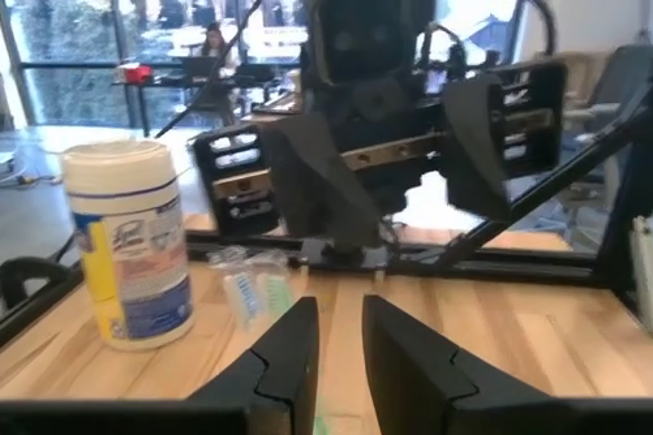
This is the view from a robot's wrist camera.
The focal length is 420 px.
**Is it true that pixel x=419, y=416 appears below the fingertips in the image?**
yes

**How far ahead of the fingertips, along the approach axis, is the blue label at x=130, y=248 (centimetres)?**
28.7

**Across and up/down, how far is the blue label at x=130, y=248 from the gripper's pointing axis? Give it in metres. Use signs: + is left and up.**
(0.182, -0.094)

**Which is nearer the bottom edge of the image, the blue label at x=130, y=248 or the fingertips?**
the fingertips

